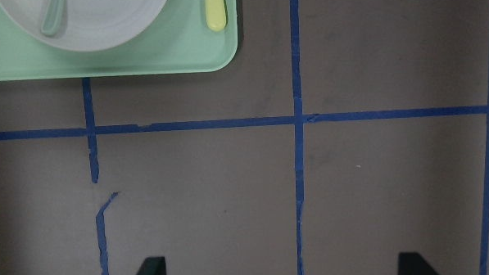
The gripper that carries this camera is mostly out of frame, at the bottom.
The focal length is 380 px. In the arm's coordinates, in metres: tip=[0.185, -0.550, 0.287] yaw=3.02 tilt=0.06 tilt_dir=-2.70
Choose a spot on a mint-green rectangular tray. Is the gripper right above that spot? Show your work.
Mint-green rectangular tray: pixel (178, 43)
Going straight down, the gripper lands at: (251, 156)
Error right in the image ≈ -0.081 m
Error up in the image ≈ 0.134 m
Image right, in the arm's axes = (cos(yaw), sin(yaw)) = (cos(3.02), sin(3.02)) = (-0.993, 0.121)
Image up, in the arm's axes = (-sin(yaw), cos(yaw)) = (-0.121, -0.993)
Move = error right · image right + error up · image up = -0.081 · (-0.993, 0.121) + 0.134 · (-0.121, -0.993) = (0.064, -0.143) m
New position = tip + move = (0.185, -0.550) + (0.064, -0.143) = (0.249, -0.693) m
Distance to move = √(0.064² + (-0.143)²) = 0.157 m
Lined up (within 0.02 m)? 0.157 ≥ 0.02, so no
